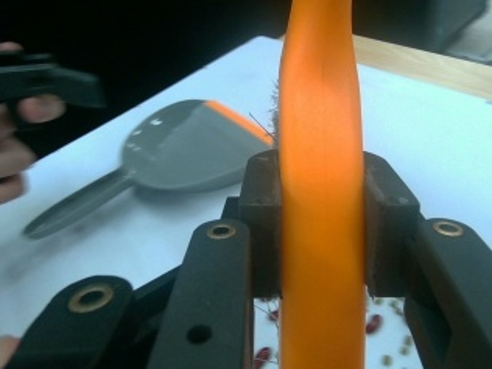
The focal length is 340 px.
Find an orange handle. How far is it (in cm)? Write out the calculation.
Pixel: (323, 310)
Opposite edges: (281, 182), (362, 181)
Size in the image = √((362 − 281)² + (182 − 181)²) = 81 px
Physical size ≈ 2.1 cm
Depth = focal length × physical size ÷ size in the image = 340 × 2.1 ÷ 81 = 8.8 cm
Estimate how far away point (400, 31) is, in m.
1.45
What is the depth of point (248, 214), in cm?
7.7
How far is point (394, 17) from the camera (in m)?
1.41
